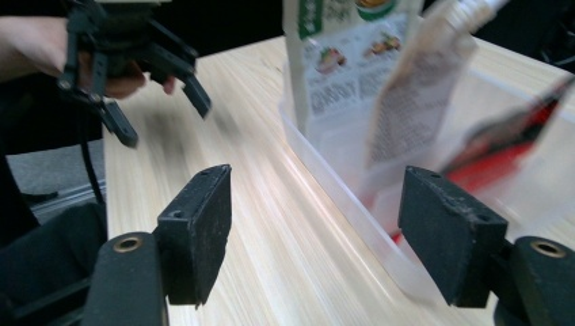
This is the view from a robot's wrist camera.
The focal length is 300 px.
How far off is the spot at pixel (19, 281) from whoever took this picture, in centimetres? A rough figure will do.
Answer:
28 centimetres
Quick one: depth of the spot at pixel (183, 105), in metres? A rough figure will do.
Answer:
0.41 metres
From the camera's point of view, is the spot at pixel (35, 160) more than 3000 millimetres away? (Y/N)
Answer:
N
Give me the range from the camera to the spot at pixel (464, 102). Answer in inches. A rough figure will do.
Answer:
10 inches
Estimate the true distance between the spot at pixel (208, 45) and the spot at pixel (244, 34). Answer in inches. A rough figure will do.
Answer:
5 inches
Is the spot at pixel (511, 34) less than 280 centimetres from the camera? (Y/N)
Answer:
Y
